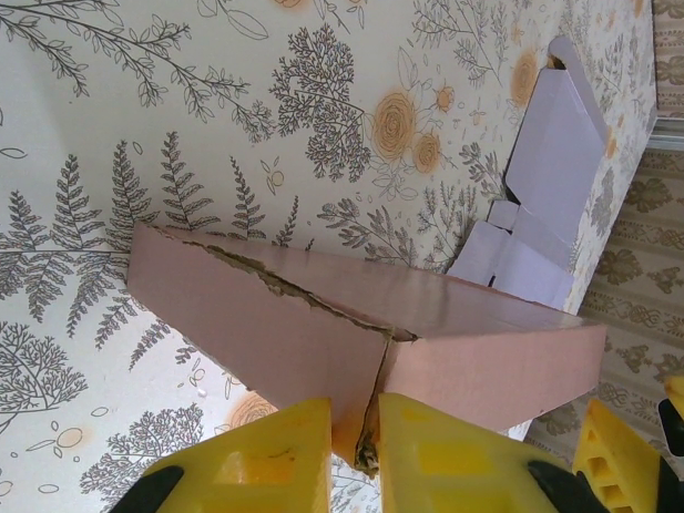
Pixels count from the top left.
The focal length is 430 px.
From the pink box at 266,337 to the spot at pixel 422,356 it is 0.04 metres.
The estimated distance from the spot at pixel 323,472 to the spot at pixel 661,472 is 0.26 metres.
Measured in 3D, the distance from the spot at pixel 184,295 to the spot at pixel 416,209 is 0.20 metres.
Relative to the camera, the pink box at 266,337 sits at a depth of 0.11 metres.
Of the spot at pixel 492,246 and the spot at pixel 323,472, the camera is farther from the spot at pixel 492,246.
